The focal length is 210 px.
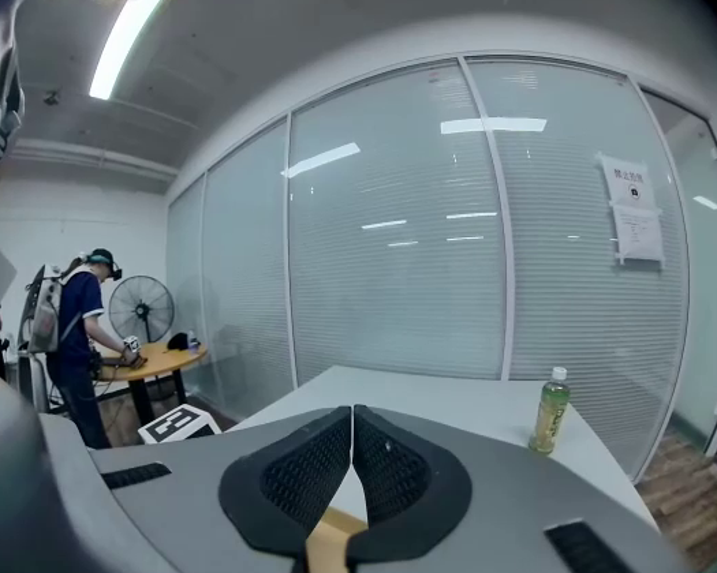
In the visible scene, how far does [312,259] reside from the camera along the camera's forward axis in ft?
3.564

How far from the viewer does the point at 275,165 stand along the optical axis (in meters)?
1.210

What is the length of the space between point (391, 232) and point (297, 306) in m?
0.639

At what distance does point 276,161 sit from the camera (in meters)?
1.207

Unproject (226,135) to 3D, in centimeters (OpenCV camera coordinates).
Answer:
(-119.2, -143.6, 149.9)

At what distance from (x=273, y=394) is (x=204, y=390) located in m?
1.211

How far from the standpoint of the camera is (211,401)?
1.636 meters

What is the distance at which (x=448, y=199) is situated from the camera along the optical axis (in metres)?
0.827

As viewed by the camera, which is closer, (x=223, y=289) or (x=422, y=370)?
(x=422, y=370)

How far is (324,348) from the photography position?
41.39 inches

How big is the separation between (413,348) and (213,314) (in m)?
1.580

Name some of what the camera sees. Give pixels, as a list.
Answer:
- fan [141, 309]
- person [77, 332]
- tray [332, 550]

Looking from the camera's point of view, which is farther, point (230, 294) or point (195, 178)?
point (195, 178)

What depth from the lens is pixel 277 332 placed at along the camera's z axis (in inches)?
46.34

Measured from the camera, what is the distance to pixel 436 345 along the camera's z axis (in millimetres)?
838

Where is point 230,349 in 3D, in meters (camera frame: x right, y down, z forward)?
(-1.014, 0.487, 1.406)

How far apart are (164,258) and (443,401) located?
315.1 cm

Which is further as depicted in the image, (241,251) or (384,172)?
(241,251)
